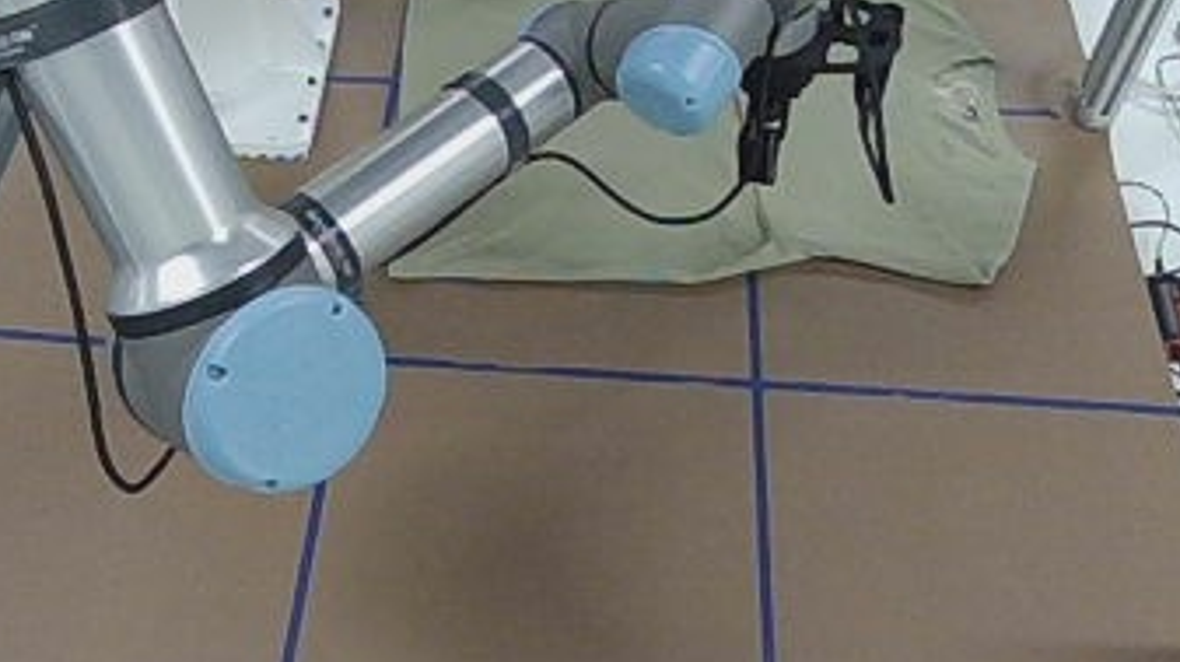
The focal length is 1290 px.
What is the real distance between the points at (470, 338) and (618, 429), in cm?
17.6
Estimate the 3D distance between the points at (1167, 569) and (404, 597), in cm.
66.2
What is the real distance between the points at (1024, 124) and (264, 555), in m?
0.96
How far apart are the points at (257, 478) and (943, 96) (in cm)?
106.0
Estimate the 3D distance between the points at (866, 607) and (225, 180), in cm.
68.5
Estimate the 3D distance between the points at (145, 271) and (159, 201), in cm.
3.9
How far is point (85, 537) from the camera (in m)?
1.14
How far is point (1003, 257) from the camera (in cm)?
132.9
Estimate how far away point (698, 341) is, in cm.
126.9
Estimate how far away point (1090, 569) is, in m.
1.12
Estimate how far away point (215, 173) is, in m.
0.68
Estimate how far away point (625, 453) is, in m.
1.19
